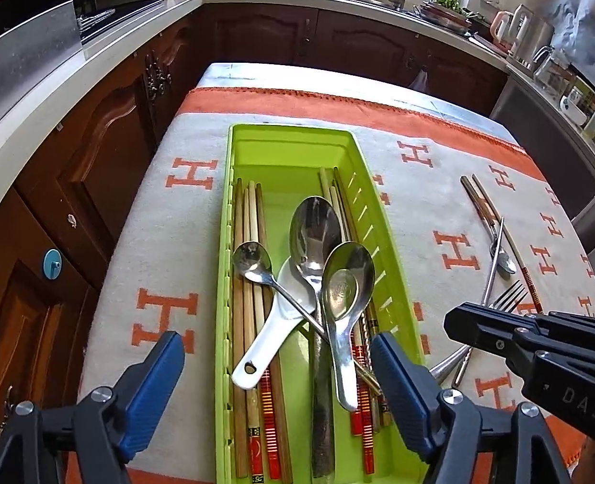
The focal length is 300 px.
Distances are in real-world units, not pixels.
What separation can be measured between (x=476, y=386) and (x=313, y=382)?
141 mm

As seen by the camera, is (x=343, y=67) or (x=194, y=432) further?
(x=343, y=67)

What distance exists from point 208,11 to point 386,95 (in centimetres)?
64.4

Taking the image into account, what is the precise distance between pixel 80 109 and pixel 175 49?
42.2cm

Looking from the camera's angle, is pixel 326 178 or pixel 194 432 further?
pixel 326 178

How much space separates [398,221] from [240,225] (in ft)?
0.491

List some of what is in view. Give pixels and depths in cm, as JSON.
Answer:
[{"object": "metal spoons", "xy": [316, 232], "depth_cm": 20.9}, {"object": "wooden chopsticks", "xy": [248, 315], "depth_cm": 19.1}, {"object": "slotted plastic tray", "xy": [300, 146], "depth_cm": 27.7}, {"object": "ceramic spoon", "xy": [271, 342], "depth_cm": 16.3}]

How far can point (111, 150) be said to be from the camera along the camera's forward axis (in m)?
0.387

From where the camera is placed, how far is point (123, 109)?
39.9cm

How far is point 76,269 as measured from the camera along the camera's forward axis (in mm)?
313

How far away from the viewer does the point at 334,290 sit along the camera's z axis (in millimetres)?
189

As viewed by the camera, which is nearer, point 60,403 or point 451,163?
point 60,403

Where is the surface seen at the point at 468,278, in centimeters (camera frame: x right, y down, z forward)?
(16.6, 3.2, 24.8)

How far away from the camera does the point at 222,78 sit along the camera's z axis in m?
0.414

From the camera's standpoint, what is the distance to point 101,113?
335mm

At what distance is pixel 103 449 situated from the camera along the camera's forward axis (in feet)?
0.146

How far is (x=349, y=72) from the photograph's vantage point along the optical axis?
34.14 inches

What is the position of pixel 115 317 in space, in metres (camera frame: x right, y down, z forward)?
(-0.131, 0.053, 0.178)
